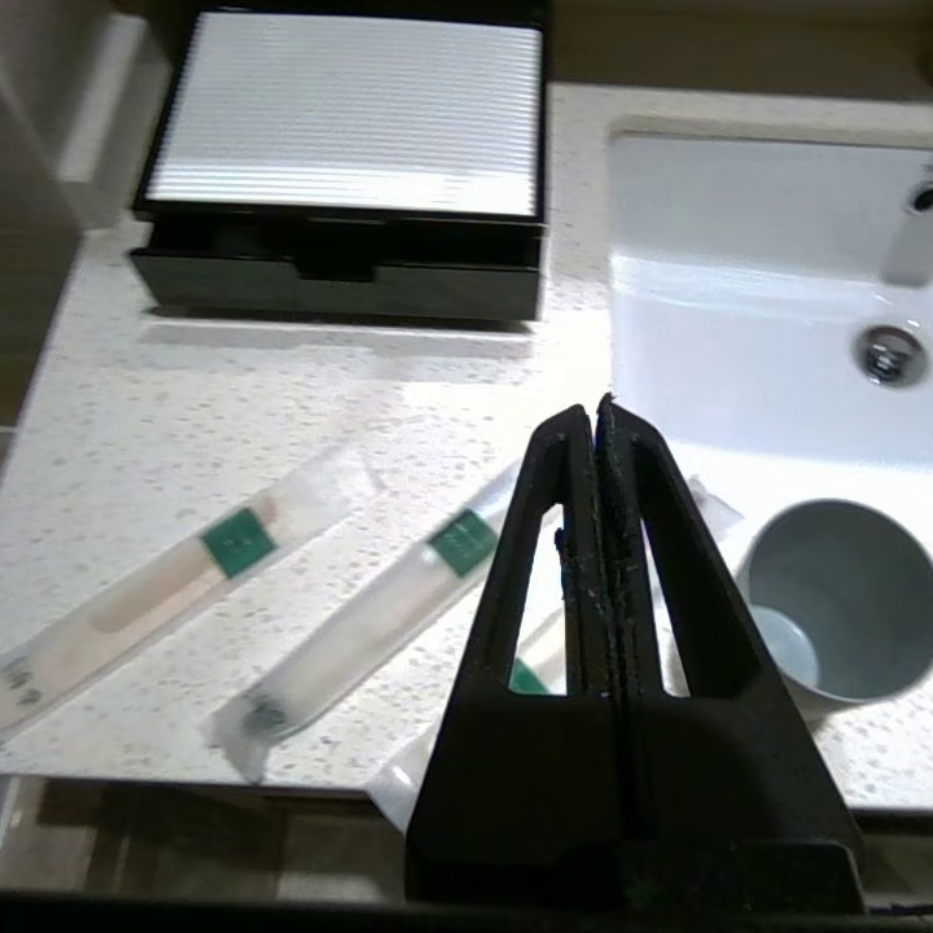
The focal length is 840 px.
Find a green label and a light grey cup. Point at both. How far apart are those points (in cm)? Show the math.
Green label: pixel (463, 542), depth ≈ 40.5 cm
Light grey cup: pixel (842, 587), depth ≈ 34.6 cm
Difference across the image ≈ 16.2 cm
Depth difference = 40.5 - 34.6 = 5.9 cm
Total distance = sqrt(difference across the image^2 + depth difference^2) = sqrt(16.2^2 + 5.9^2) = 17.2 cm
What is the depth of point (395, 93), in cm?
46.4
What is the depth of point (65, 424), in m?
0.45
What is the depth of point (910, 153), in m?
0.56
